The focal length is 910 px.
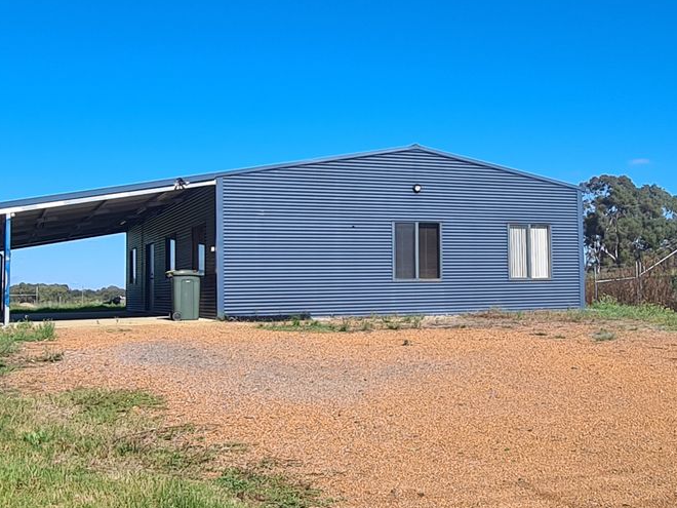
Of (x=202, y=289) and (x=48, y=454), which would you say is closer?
(x=48, y=454)

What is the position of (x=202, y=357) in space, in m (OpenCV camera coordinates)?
(-1.78, 1.38, 12.39)

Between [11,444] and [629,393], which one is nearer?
[11,444]

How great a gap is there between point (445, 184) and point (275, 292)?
4.79 metres

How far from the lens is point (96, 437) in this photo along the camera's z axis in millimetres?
6932

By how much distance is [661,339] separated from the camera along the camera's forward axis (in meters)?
14.3

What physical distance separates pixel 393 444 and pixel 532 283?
15570mm

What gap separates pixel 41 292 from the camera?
57.6 metres

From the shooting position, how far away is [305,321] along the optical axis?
63.8 ft

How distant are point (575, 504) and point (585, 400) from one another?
368 centimetres

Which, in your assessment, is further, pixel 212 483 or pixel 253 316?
pixel 253 316

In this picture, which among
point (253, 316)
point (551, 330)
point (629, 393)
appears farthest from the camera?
point (253, 316)

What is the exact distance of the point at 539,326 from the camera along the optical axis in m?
17.2

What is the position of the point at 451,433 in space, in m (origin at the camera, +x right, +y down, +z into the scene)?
(0.93, 1.46, 7.40)

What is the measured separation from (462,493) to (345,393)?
392 centimetres

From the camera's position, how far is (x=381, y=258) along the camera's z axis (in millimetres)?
21067

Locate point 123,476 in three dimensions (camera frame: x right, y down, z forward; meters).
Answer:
(-1.28, 1.34, 5.68)

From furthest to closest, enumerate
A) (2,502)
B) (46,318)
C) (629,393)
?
(46,318) > (629,393) > (2,502)

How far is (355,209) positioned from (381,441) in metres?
14.1

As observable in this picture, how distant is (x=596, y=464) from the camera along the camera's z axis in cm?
626

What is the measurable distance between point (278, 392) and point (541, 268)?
45.5ft

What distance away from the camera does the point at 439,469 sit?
6187 millimetres

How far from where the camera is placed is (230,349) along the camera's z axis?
13.5m
